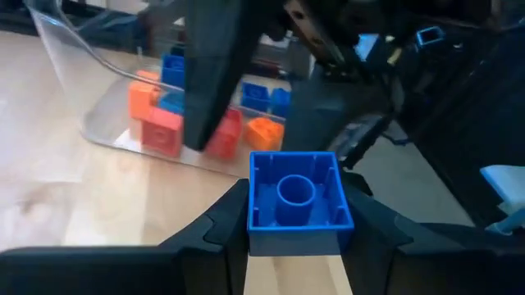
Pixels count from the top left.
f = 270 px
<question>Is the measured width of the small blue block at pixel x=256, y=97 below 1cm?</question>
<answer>No</answer>
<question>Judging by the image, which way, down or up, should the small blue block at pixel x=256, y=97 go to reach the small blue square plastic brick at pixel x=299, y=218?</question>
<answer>Down</answer>
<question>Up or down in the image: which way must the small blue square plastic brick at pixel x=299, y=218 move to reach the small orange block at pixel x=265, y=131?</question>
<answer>Up</answer>
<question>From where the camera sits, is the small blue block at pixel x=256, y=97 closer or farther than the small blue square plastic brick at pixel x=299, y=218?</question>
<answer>Farther</answer>
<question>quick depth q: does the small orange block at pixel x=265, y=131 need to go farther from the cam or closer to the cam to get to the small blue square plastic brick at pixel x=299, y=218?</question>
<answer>Closer</answer>
